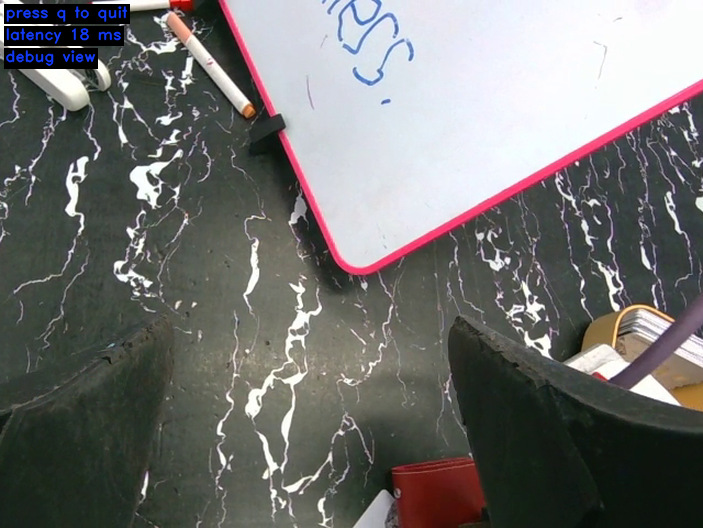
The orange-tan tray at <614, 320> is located 0.361 m from the end effector's fingertips.
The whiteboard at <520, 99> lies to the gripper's right.
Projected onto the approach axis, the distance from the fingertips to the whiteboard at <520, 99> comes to 0.191 m.
